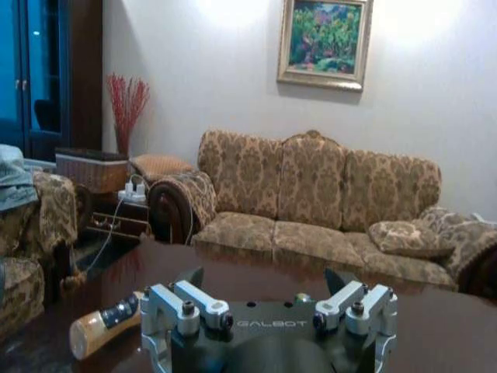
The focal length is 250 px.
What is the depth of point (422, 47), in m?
2.241
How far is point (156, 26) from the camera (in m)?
2.498
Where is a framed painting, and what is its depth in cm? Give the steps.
Pixel: (324, 33)
Opposite edges: (281, 37), (367, 46)
Span in the image = sqrt((367 - 281)^2 + (46 - 37)^2) = 86 px
Physical span ≈ 78.7 cm
Distance from the camera = focal length * physical span / span in the image = 250 * 78.7 / 86 = 228.8 cm
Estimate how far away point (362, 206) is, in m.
2.065
